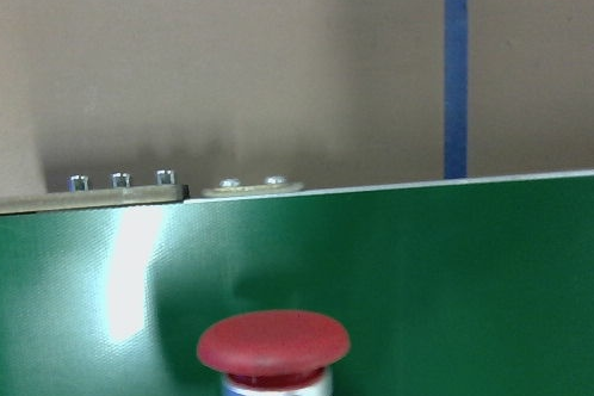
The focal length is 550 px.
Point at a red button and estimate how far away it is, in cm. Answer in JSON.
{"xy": [274, 342], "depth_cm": 15.4}
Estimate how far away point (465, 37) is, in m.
0.23
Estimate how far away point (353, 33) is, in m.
0.23
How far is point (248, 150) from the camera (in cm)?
23.7
